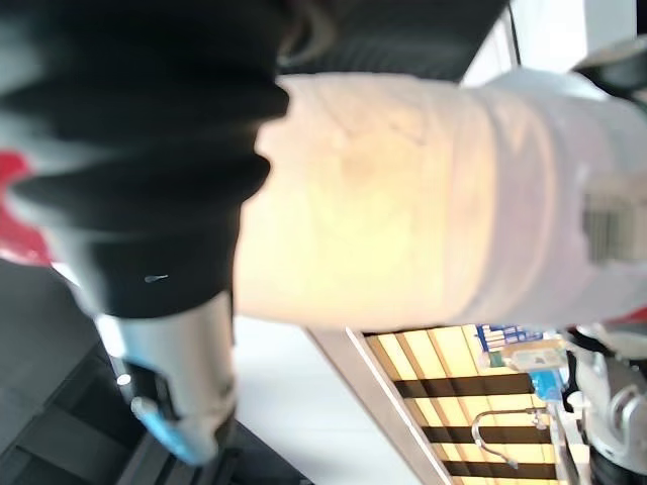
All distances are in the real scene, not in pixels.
**Question:** Based on this photo, what's the distance between the spot at 183,428 and the spot at 311,129? A rough figure will do.
**Answer:** I get 9 centimeters.

**Question:** distance from the spot at 499,199 to the spot at 388,213? A rough figure will do.
**Answer:** Close to 3 centimeters.

**Question:** What is the distance between the camera and the spot at 499,199? A rough figure will do.
**Answer:** I'd estimate 9 centimeters.

**Question:** Guess how far the spot at 634,361 is from the lens. A rough figure will do.
**Answer:** Roughly 19 centimeters.

**Question:** Does the spot at 183,428 lie beyond 20 centimeters of the camera?
**Answer:** no

**Question:** Of the two, the spot at 629,357 and the spot at 388,213, which one is farther back?
**Answer:** My answer is the spot at 629,357.

